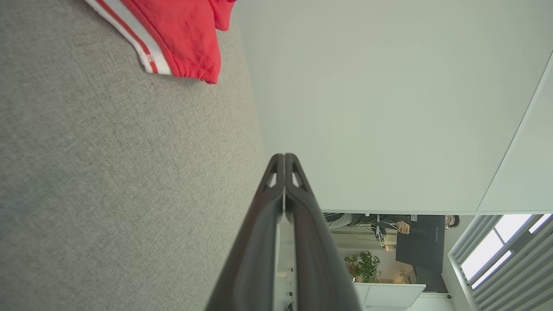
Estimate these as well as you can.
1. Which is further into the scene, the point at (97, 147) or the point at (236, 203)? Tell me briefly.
The point at (236, 203).
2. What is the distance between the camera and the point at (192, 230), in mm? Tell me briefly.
Depth: 202 mm.
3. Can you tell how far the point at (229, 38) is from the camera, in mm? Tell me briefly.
That's 289 mm.
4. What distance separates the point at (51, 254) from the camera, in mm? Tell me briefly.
102 mm or so.
